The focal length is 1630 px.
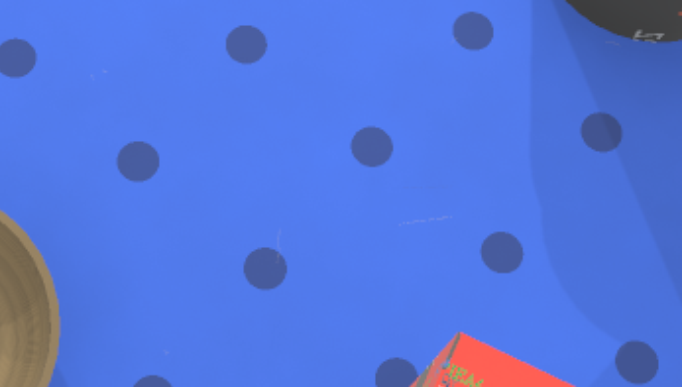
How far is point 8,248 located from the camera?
21.50 inches

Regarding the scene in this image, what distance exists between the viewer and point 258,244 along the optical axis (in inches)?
22.67

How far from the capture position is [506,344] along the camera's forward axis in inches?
22.64

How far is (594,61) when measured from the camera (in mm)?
607

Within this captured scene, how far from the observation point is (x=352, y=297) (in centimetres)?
57.4
